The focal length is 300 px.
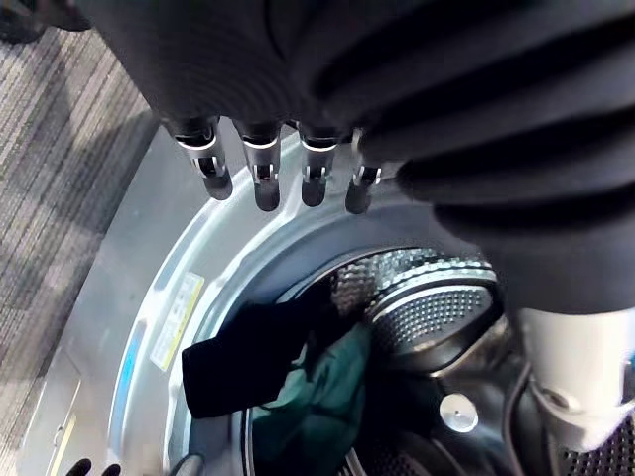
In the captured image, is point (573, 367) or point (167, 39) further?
point (573, 367)

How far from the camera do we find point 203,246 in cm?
29.6

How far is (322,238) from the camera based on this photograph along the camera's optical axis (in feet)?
0.91

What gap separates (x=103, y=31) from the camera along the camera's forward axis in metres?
0.07

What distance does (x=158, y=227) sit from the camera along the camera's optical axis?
1.130 feet

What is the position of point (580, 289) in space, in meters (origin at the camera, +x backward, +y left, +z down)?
(-0.067, -0.057, 0.009)

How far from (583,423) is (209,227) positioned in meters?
0.29

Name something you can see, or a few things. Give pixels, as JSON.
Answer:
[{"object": "clothes", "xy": [319, 392]}, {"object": "drum", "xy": [437, 310]}]

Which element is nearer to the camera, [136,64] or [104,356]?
[136,64]

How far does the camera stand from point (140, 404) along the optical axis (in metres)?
0.29

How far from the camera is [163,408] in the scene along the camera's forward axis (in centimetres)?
27.3

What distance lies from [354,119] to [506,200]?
38mm

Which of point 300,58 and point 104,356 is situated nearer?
point 300,58

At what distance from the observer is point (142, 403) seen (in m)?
0.29

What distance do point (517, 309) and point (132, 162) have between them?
0.48 metres

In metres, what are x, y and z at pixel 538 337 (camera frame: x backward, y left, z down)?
(-0.088, -0.062, 0.026)

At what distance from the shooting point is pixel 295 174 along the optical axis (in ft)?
0.88

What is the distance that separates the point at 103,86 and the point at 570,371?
513 millimetres
